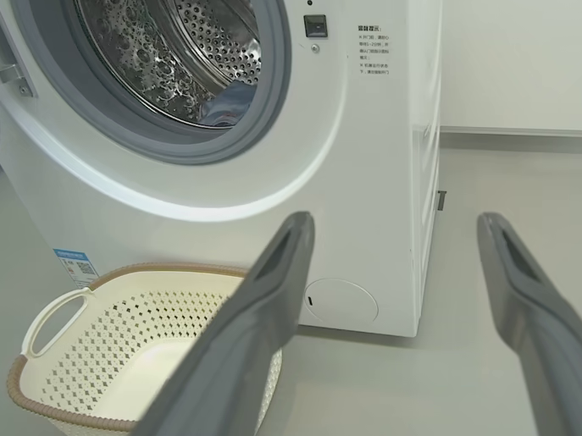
Query: Is it the case that the point at x=379, y=63 is closer to the camera than the point at x=156, y=187? Answer yes or no.
Result: yes
Query: Depth to the point at x=71, y=106, please. Give it in centimeters.
Result: 53 centimetres
Query: What is the depth value of the point at x=127, y=288? Give it in centimeters.
Result: 61 centimetres
Query: Range to the point at x=76, y=146? Give it in centimeters.
Result: 57 centimetres
Query: How far from the camera would you say the point at x=167, y=209 is? Give it in centimeters.
Result: 56 centimetres
Query: The point at x=100, y=414 — depth? Give it in centimeters.
Result: 57 centimetres
Query: What's the straight distance from the point at x=156, y=187 over to the point at x=127, y=288? Give it in centimeters.
Result: 15 centimetres
